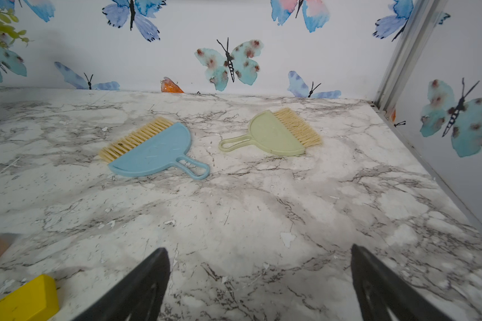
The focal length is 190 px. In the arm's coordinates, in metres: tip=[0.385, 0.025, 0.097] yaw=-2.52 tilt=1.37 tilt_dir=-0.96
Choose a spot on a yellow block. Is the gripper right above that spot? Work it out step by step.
Yellow block: pixel (36, 306)
Spot straight below the gripper: (251, 313)
Gap right in the picture ≈ -0.157 m
Gap up in the picture ≈ -0.002 m
Picture right, in the arm's axes = (cos(yaw), sin(yaw)) = (cos(-2.52), sin(-2.52)) = (-0.813, -0.582)
Picture up, in the arm's axes = (-sin(yaw), cos(yaw)) = (0.582, -0.813)
Move = gap right * picture right + gap up * picture up = -0.157 * (-0.813, -0.582) + (-0.002) * (0.582, -0.813) = (0.126, 0.093) m
Target = tip + move = (0.385, 0.025) + (0.126, 0.093) = (0.511, 0.118) m
Length of the move = sqrt(0.126^2 + 0.093^2) = 0.157 m
Lined up (within 0.02 m)? 0.157 >= 0.02, so no
